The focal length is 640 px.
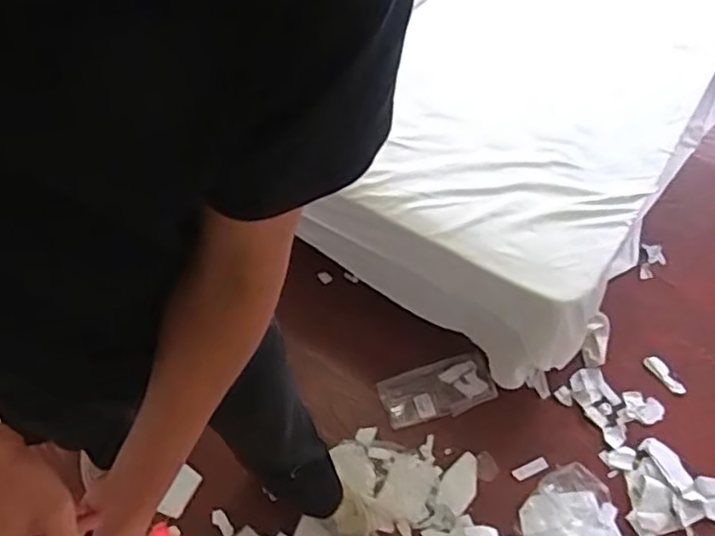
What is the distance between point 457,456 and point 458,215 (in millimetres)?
595

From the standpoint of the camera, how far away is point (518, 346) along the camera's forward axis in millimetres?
1369

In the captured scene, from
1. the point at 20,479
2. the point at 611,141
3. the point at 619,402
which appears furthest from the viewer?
the point at 619,402

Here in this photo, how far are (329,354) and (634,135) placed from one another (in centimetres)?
86.7

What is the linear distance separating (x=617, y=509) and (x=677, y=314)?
57.9 cm

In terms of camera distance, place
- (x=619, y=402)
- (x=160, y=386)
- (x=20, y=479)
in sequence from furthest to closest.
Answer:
(x=619, y=402)
(x=160, y=386)
(x=20, y=479)

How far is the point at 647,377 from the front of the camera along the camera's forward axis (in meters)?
1.625

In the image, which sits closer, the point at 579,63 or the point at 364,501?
the point at 364,501

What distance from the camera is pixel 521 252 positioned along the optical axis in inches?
50.55

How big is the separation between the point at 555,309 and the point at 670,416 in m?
0.559

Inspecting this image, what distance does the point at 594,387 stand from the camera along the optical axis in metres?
1.616

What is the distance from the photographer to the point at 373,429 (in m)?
1.535

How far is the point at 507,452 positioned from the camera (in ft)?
5.022

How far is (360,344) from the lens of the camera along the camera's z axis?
1647 millimetres

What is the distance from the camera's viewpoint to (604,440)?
1.559 metres

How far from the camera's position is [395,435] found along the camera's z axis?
1.530 m

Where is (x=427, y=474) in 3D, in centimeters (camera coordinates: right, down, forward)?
(16.4, 48.5, 149.1)

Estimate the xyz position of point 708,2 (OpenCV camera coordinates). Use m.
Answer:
(0.877, -0.659, 1.649)

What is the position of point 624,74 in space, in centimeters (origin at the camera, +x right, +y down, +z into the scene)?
(65.0, -46.8, 159.6)

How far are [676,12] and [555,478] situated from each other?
120.7 cm

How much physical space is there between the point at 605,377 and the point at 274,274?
4.449 feet

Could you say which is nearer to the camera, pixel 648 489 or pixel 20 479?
pixel 20 479

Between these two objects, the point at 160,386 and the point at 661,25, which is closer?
the point at 160,386
